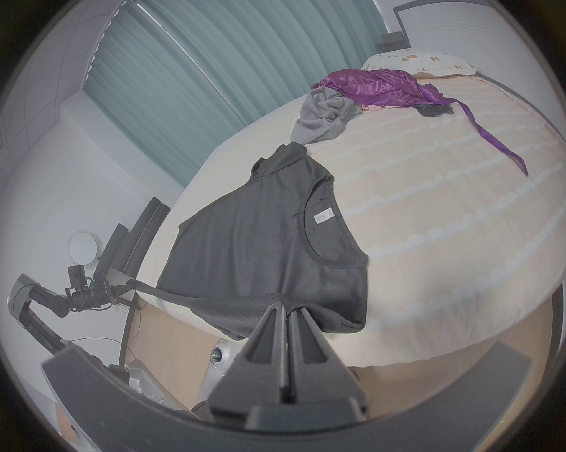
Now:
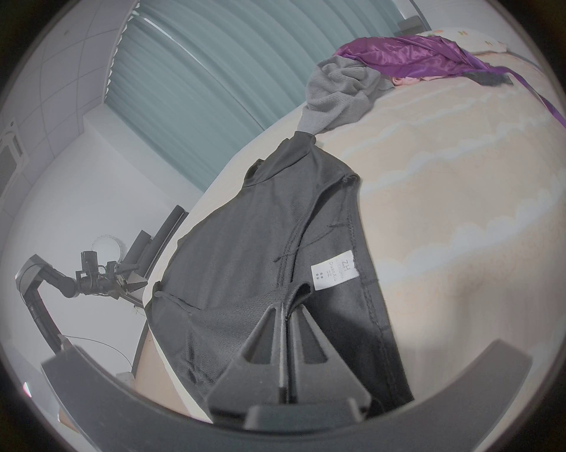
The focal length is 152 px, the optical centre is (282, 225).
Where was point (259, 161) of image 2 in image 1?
[262, 159]
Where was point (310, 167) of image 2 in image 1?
[305, 168]
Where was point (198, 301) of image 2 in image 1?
[236, 252]
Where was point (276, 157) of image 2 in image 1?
[277, 159]
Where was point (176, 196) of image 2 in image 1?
[153, 189]
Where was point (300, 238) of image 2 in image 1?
[305, 205]
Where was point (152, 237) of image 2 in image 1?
[129, 230]
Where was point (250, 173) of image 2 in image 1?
[254, 168]
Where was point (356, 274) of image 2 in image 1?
[334, 215]
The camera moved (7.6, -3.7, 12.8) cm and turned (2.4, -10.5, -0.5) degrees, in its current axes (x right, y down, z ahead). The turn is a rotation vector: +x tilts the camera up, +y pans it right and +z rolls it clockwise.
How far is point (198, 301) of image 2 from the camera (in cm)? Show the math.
Same point in image 1: (236, 252)
Lens distortion: too large to triangulate
Estimated depth ≈ 17.9 cm
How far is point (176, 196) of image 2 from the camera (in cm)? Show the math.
Same point in image 1: (153, 189)
Lens distortion: too large to triangulate
Estimated depth ≈ 210.3 cm
